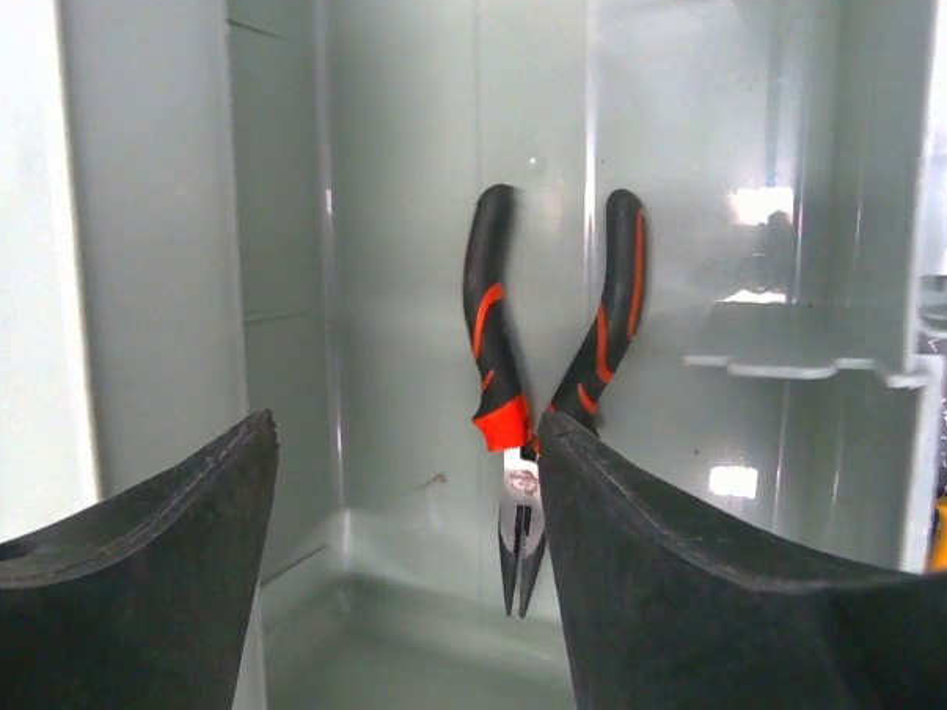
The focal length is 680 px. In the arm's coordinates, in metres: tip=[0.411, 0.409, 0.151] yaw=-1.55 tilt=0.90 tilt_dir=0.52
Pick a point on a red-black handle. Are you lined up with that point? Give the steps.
Red-black handle: at (503, 423)
Spot straight below the gripper: (556, 354)
Offset right in the image ≈ -0.013 m
Offset up in the image ≈ -0.024 m
Image right, in the arm's axes = (cos(yaw), sin(yaw)) = (cos(-1.55), sin(-1.55)) = (0.021, -1.000)
Image up, in the arm's axes = (-sin(yaw), cos(yaw)) = (1.000, 0.021)
Move = offset right * image right + offset up * image up = -0.013 * (0.021, -1.000) + (-0.024) * (1.000, 0.021) = (-0.024, 0.012) m
Target = tip + move = (0.411, 0.409) + (-0.024, 0.012) = (0.387, 0.421) m
Length of the move = sqrt((-0.024)^2 + 0.012^2) = 0.027 m
Lined up (within 0.02 m)? 0.027 >= 0.02, so no
